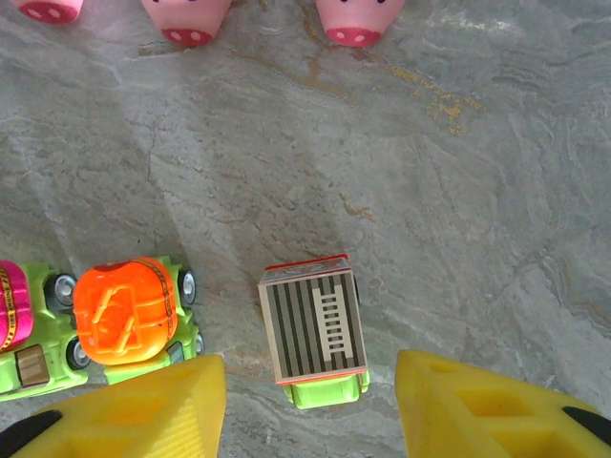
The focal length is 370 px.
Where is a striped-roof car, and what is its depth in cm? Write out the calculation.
Location: (315, 324)
Endpoints: (269, 340), (361, 325)
Size in the image = sqrt((361 - 269)^2 + (340 - 325)^2) = 93 px
Physical size: about 2.5 cm
Depth = focal length * physical size / size in the image = 370 * 2.5 / 93 = 9.9 cm
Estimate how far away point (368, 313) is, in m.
0.136
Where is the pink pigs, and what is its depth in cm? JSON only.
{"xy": [186, 19], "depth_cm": 11.7}
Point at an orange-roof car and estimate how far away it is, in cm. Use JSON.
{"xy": [129, 320], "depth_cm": 10.3}
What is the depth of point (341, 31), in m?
0.120
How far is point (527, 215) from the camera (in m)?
0.132
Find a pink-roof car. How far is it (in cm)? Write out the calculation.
Location: (19, 329)
Endpoints: (17, 265), (17, 345)
Size in the image = 345 - 265 = 80 px
Physical size: about 2.5 cm
Depth = focal length * physical size / size in the image = 370 * 2.5 / 80 = 11.6 cm
